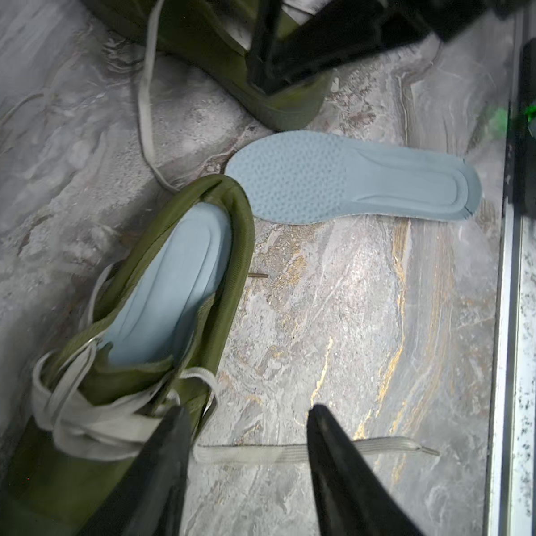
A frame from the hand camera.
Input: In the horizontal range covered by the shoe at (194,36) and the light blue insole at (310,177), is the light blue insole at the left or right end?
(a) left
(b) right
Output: b
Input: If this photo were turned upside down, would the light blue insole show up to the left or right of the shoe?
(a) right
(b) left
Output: b
